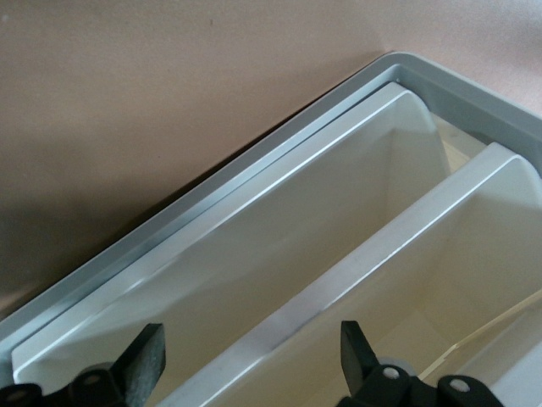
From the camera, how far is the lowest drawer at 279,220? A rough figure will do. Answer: 19 centimeters
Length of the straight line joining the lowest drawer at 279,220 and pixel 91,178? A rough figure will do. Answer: 10 centimeters
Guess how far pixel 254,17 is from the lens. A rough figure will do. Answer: 13 centimeters
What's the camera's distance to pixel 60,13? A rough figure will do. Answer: 10 centimeters
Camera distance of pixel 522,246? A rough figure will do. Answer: 19 centimeters
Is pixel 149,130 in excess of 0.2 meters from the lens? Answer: no
